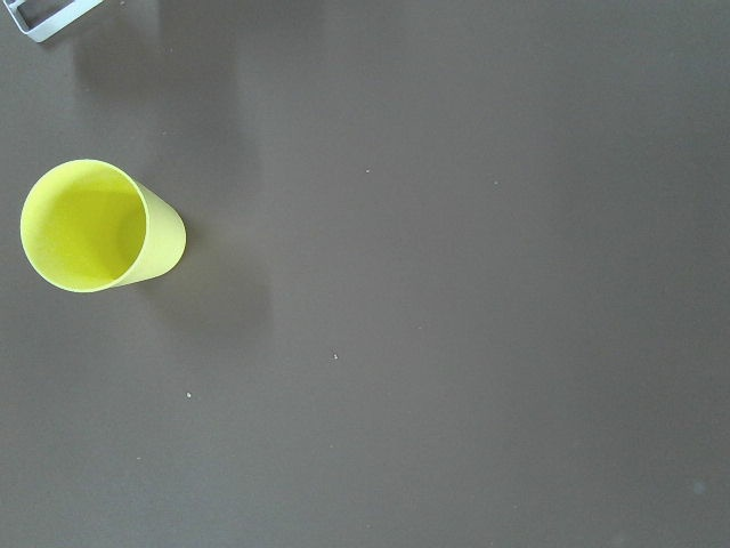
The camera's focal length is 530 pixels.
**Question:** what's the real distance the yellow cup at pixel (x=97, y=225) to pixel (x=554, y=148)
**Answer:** 319 mm

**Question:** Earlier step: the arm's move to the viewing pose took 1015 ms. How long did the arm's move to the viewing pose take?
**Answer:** The move to the viewing pose took 1015 ms.

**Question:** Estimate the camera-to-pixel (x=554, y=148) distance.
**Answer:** 371 mm

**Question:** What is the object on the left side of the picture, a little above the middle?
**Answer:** It is a yellow cup.

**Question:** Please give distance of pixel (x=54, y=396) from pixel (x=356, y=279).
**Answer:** 236 mm

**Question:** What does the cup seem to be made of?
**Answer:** It seems to be made of plastic.

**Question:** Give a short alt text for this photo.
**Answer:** Yellow cup on a dark grey surface

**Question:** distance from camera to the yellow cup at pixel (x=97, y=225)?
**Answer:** 360 mm

